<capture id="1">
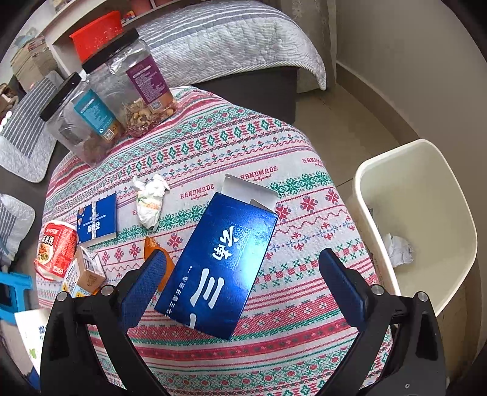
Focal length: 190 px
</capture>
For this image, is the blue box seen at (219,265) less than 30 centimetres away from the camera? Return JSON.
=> {"result": true}
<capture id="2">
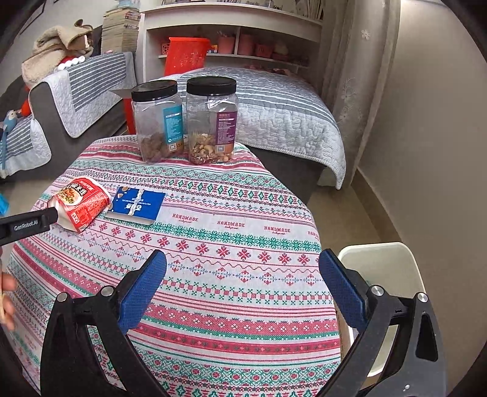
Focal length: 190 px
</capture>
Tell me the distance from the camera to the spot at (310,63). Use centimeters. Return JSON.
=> {"result_cm": 91.1}
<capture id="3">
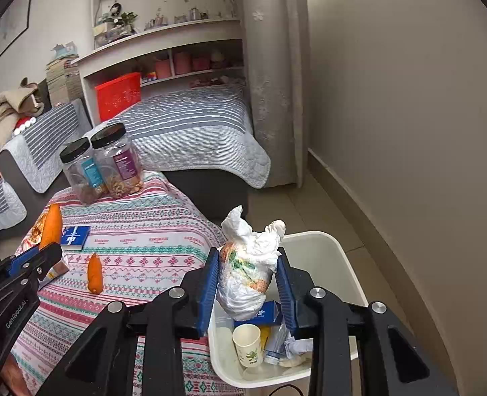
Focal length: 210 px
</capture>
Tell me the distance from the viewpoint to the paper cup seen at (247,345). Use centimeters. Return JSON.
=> {"result_cm": 32.6}
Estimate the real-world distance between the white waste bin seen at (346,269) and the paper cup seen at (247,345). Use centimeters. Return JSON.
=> {"result_cm": 23.5}
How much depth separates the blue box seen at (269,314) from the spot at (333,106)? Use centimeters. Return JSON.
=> {"result_cm": 27.1}
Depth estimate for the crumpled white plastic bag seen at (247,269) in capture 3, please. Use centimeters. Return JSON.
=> {"result_cm": 10.0}
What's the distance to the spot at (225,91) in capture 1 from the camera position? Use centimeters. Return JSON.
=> {"result_cm": 34.5}
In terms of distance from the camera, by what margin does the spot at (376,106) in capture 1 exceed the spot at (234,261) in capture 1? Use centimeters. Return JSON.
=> {"result_cm": 38.3}
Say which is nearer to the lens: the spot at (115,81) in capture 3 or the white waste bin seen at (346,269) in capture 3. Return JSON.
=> {"result": "white waste bin seen at (346,269) in capture 3"}
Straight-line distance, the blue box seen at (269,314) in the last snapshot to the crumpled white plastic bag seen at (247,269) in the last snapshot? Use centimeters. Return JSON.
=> {"result_cm": 36.5}
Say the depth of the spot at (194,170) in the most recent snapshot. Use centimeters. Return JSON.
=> {"result_cm": 54.7}
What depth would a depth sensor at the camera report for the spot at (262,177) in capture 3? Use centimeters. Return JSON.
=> {"result_cm": 55.3}
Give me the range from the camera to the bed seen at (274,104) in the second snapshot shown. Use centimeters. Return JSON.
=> {"result_cm": 40.2}
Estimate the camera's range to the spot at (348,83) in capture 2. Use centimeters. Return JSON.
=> {"result_cm": 45.0}
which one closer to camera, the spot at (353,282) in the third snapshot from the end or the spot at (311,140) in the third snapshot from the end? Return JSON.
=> {"result": "spot at (353,282) in the third snapshot from the end"}
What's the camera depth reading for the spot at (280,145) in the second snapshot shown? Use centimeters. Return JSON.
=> {"result_cm": 44.2}
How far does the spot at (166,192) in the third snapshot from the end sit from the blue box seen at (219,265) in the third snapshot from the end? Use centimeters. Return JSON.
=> {"result_cm": 13.0}
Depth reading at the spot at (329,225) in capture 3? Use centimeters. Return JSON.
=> {"result_cm": 69.2}
